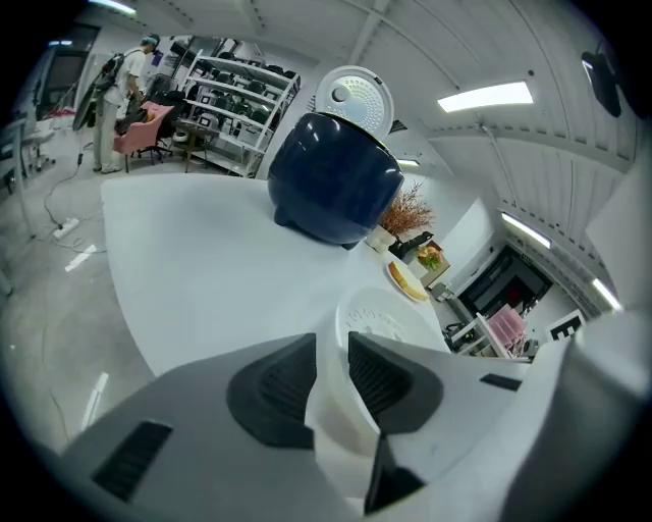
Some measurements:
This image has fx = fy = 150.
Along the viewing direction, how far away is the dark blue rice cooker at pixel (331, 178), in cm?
22.3 cm, roughly.
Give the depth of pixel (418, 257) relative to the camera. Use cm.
Estimated at 50.4 cm.
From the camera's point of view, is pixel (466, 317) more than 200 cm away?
Yes.
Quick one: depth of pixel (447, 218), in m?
Its depth is about 2.768 m.
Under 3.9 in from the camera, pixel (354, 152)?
No.
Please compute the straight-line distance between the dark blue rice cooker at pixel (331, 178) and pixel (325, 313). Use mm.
The distance is about 197 mm.
